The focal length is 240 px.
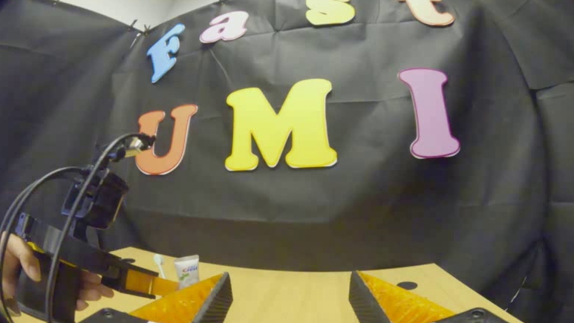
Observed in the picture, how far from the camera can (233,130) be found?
29.87 inches

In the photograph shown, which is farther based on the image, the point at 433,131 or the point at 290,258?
the point at 290,258

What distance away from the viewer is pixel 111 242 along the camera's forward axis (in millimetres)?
791

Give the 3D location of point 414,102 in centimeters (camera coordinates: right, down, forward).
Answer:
(35.4, -19.2, 57.8)

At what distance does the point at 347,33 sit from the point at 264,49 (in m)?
0.322

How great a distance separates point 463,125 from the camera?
52.8cm

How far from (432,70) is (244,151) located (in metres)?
0.656

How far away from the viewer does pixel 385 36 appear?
68.7 cm

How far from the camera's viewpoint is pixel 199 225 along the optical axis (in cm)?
70.0

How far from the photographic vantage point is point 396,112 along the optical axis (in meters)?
0.602

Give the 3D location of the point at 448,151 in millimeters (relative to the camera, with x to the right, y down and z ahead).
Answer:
(434, -36, 533)

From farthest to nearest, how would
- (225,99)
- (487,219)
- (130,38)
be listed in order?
(130,38), (225,99), (487,219)

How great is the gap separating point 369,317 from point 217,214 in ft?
2.161

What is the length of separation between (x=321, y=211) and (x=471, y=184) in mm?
448

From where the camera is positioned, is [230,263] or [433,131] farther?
[230,263]

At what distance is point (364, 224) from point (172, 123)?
0.776m

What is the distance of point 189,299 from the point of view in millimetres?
99

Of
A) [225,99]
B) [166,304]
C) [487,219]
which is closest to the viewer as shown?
[166,304]

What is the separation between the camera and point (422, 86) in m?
0.572

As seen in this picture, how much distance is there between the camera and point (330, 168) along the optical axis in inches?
25.53

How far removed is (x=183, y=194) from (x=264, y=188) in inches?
11.15

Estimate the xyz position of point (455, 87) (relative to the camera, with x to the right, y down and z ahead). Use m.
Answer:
(0.496, -0.258, 0.542)

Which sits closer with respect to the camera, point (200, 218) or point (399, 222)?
point (399, 222)
